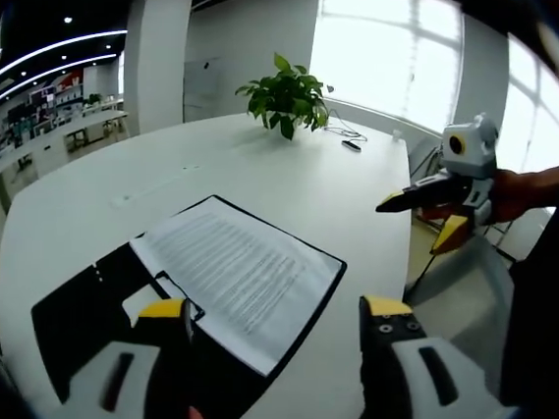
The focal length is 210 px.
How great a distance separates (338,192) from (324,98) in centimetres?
210.8

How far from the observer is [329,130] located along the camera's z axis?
120.7cm

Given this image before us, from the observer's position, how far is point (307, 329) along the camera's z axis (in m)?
0.234

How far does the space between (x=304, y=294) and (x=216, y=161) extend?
0.497 m

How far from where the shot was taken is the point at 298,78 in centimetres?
75.2

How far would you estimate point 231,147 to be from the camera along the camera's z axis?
2.427ft

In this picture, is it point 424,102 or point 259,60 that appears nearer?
point 424,102

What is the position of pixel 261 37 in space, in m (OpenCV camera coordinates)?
(-0.221, -2.308, 2.072)

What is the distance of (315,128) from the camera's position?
902mm

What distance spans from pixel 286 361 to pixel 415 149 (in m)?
1.300

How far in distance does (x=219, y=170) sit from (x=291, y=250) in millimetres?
354

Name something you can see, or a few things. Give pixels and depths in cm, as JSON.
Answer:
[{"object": "pages", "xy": [238, 274], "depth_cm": 28.2}]

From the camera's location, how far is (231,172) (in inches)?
22.26

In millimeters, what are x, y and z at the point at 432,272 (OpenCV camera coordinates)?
(256, 106, 265)

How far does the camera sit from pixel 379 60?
1.664m

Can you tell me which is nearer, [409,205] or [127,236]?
[409,205]

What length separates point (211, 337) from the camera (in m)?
0.202

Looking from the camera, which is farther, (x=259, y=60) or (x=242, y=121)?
(x=259, y=60)
